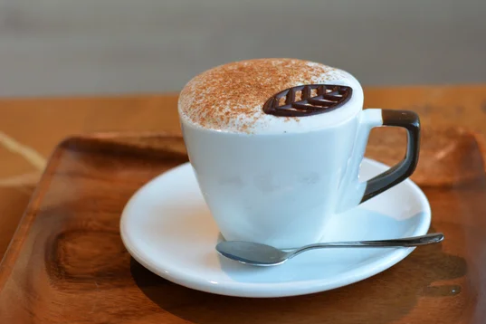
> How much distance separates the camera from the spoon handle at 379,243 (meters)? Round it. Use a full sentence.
In camera coordinates, the spoon handle at 379,243 has a depth of 0.45 meters.
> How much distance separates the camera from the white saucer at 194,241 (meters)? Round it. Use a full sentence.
In camera coordinates, the white saucer at 194,241 has a depth of 0.48 meters.
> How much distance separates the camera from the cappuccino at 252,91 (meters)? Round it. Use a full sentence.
In camera coordinates, the cappuccino at 252,91 has a depth of 0.44 meters.
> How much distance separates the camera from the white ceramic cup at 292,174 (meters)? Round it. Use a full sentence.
In camera coordinates, the white ceramic cup at 292,174 has a depth of 0.43 meters.
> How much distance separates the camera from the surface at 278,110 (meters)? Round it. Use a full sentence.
In camera coordinates, the surface at 278,110 has a depth of 0.42 meters.
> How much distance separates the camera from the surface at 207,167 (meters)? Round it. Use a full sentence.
In camera coordinates, the surface at 207,167 has a depth of 0.44 meters.
